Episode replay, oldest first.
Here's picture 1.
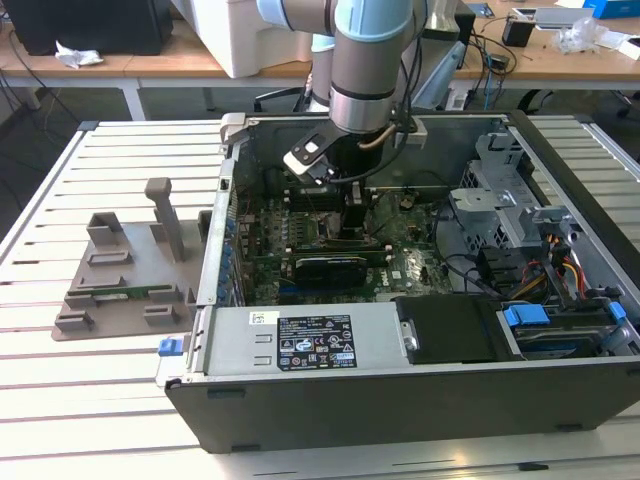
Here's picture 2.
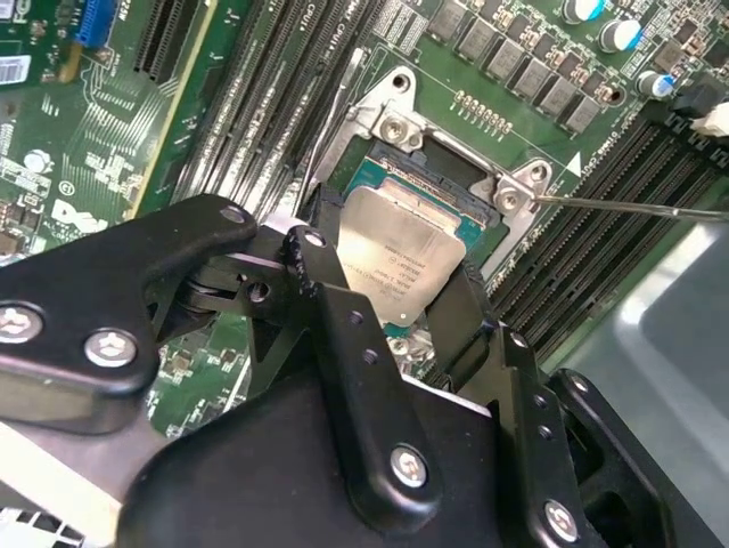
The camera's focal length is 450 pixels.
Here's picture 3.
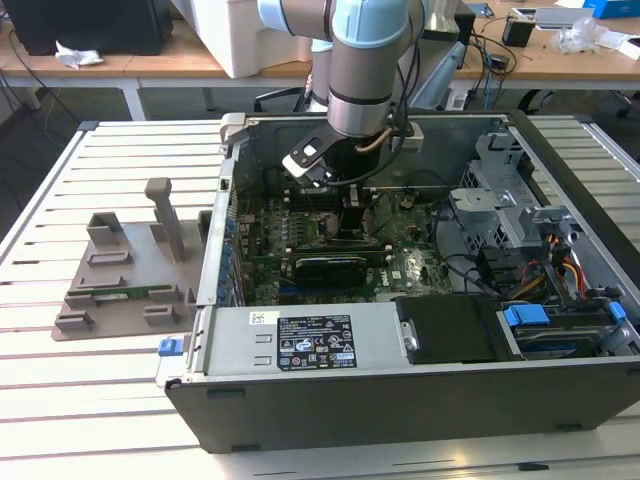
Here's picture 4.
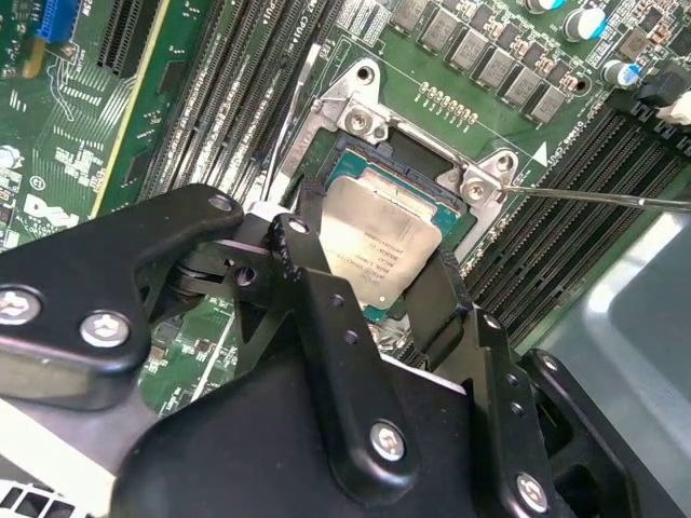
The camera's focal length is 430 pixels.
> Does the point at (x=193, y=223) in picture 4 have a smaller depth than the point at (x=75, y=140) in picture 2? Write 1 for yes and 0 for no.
1
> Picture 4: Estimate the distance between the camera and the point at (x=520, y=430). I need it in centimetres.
about 8.1 cm
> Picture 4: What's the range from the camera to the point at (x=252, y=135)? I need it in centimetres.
about 14.3 cm
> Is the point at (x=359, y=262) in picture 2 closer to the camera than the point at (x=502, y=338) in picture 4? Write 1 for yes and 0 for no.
0
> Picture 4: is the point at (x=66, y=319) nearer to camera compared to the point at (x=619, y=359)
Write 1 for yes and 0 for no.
1
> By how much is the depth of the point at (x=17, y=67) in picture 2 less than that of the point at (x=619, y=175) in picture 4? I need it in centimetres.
3.8 cm
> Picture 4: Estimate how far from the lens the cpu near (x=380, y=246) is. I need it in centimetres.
about 14.9 cm
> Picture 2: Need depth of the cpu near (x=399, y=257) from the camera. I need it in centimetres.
about 14.9 cm
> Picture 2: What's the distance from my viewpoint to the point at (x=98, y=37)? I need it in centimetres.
about 13.3 cm
